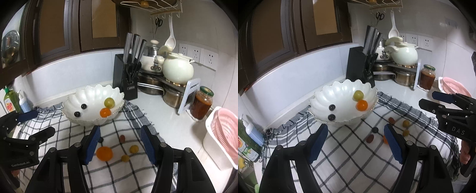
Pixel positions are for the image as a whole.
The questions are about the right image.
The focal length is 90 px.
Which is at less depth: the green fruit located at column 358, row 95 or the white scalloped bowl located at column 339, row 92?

green fruit

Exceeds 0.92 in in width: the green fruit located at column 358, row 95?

Yes.

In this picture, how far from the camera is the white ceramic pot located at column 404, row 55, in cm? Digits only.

37.1

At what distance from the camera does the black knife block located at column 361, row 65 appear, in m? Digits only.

0.403

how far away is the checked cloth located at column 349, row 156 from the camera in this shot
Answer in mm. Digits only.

229

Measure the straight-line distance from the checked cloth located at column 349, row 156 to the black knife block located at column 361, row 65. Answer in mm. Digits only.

370

